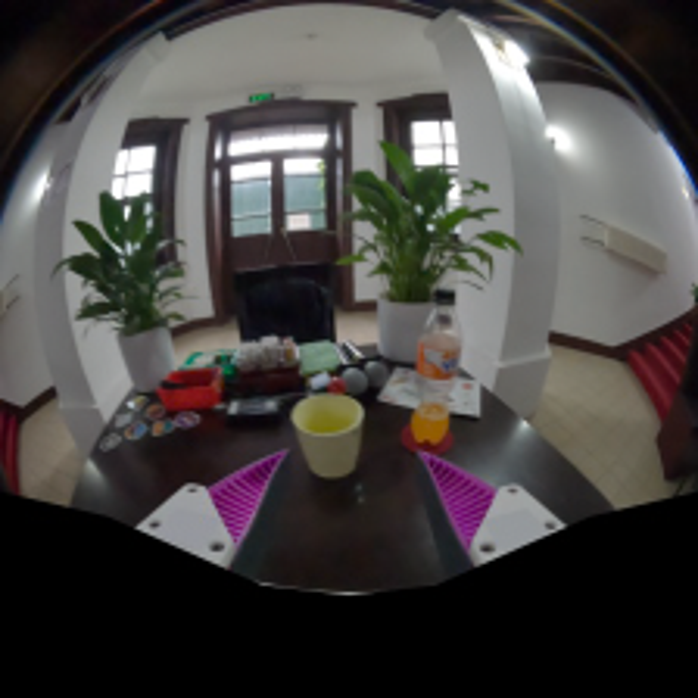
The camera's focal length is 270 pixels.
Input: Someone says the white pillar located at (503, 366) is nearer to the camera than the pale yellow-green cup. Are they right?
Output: no
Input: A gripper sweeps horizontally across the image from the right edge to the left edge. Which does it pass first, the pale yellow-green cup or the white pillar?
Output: the white pillar
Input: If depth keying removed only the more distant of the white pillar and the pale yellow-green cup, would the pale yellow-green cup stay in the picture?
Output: yes
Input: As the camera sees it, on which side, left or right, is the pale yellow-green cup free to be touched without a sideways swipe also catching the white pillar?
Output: left
